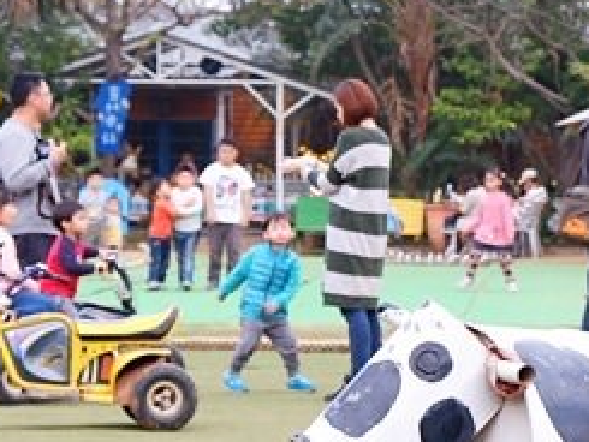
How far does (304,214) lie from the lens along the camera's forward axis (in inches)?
1614

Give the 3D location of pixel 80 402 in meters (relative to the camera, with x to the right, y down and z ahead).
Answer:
(-1.17, 0.99, 14.76)

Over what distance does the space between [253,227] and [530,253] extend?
5313 mm

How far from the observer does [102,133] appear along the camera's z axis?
45.6 meters

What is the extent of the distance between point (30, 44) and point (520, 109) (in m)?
8.86

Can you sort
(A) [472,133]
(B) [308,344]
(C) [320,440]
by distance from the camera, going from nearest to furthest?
(C) [320,440] → (B) [308,344] → (A) [472,133]

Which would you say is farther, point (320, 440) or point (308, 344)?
point (308, 344)

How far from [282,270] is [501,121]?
31.4 m

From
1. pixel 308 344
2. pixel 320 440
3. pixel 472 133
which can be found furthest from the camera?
pixel 472 133

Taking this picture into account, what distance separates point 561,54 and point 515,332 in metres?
41.6

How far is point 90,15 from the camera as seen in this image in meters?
48.1

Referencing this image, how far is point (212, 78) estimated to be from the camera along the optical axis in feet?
157

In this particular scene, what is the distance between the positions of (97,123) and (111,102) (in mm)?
561

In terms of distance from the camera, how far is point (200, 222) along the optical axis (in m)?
28.6

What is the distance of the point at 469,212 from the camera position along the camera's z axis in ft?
127

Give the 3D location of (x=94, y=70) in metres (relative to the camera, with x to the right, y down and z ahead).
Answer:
(-3.56, -2.68, 48.46)

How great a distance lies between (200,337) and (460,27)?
27398 mm

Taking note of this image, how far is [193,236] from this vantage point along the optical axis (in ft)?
93.5

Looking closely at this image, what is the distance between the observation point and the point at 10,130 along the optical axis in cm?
1484

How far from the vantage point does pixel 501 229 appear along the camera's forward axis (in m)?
31.9

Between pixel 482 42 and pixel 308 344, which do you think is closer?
pixel 308 344

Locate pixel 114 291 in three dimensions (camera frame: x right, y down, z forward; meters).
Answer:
(-1.84, 0.72, 27.61)

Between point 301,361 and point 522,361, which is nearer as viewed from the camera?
point 522,361
